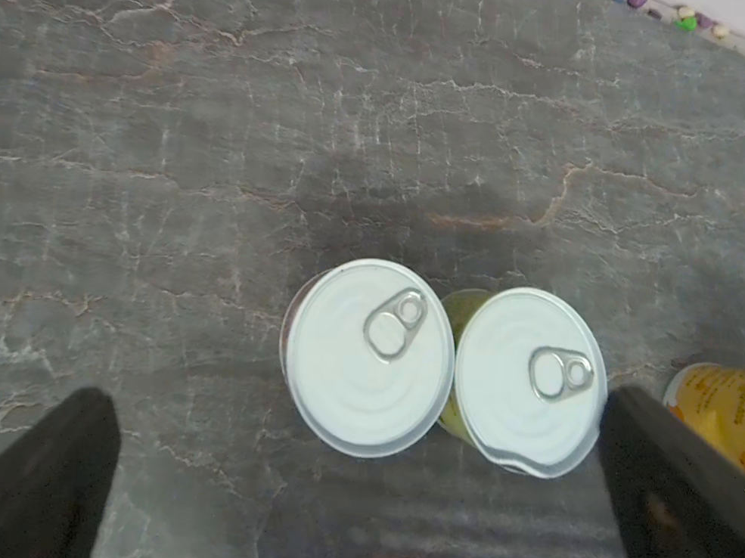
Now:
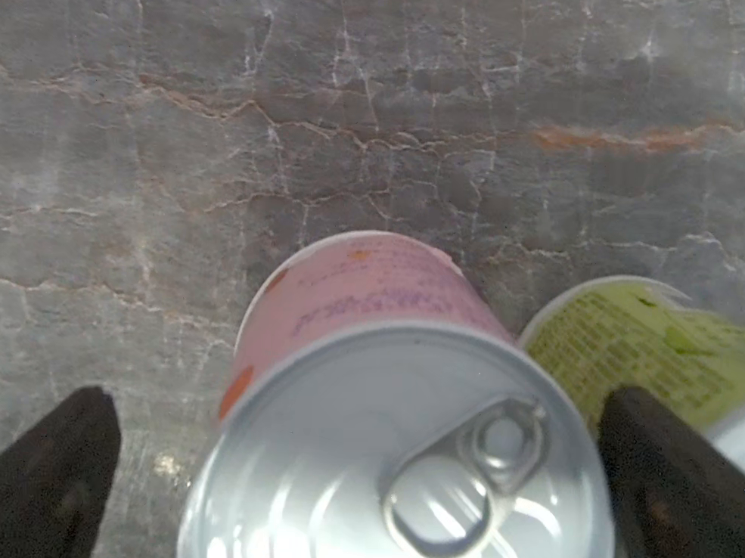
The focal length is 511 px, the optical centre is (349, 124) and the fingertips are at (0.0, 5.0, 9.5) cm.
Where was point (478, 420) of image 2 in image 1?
[399, 299]
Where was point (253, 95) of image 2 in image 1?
[294, 198]
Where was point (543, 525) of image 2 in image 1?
[427, 348]
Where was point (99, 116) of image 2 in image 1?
[220, 207]
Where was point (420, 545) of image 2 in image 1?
[380, 354]
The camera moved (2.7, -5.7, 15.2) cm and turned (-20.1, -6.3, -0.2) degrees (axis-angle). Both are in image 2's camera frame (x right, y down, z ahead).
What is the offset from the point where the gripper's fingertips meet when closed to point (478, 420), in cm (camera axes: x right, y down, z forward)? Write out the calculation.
Match in image 1: (399, 299)
Lens distortion: small
Corrected for the turn = (399, 299) rotated by (20.1, 6.3, 0.2) degrees = (453, 115)
Shift in y = 115 − 420 = -305 px
Pixels from centre = 115 − 124 = -9 px
Depth = (focal length × move down − pixels from centre × move ahead) / shift = (511 × (-5.7) − (-9) × 15.2) / (-305) = (-2912.7 − (-136.8)) / (-305) = -2775.9 / (-305) = 9.1 cm
Right of the camera ≈ 2.3 cm
Down from the camera ≈ 4.9 cm
From the fingertips = (right, down, depth) − fingertips = (2.3, 4.9, 9.1) − (0.0, 5.0, 9.5) = (2.3, -0.1, -0.4) cm
Between the fingers? maybe
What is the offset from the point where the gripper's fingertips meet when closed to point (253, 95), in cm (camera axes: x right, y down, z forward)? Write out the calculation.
Match in image 1: (294, 198)
Lens distortion: small
Corrected for the turn = (294, 198) rotated by (20.1, 6.3, 0.2) degrees = (351, 16)
Shift in x = 351 − 253 = 98 px
Pixels from centre = 351 − 349 = 2 px
Depth = (focal length × move right − pixels from centre × move ahead) / shift = (511 × 2.7 − 2 × 15.2) / 98 = (1379.7 − 30.4) / 98 = 1349.3 / 98 = 13.8 cm
Right of the camera = (x − centre x) × depth / focal length = (253 − 349) × 13.8 / 511 = -2.6 cm
Down from the camera = (y − centre y) × depth / focal length = (95 − 124) × 13.8 / 511 = -0.8 cm
From the fingertips = (right, down, depth) − fingertips = (-2.6, -0.8, 13.8) − (0.0, 5.0, 9.5) = (-2.6, -5.8, 4.3) cm
Between the fingers? no
